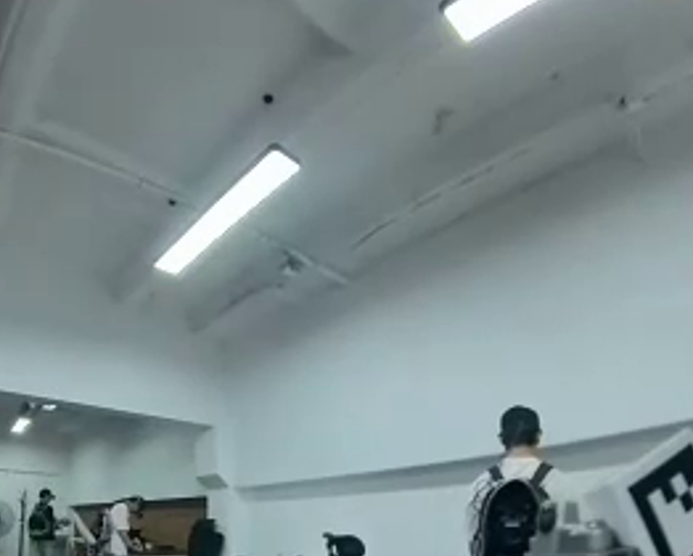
What distance is the point at (371,239) from the camera at in feet?

11 ft

Is it the case that the point at (300,178) is closer to the camera than the point at (252,260)? Answer yes or no.

yes

Find the depth of the point at (247,409). (Unit: feet)

12 ft

From where this photo was taken, how far away is the point at (525,430) in feet?

6 ft

The point at (149,176) closer than the point at (125,173)? Answer yes or no.

no

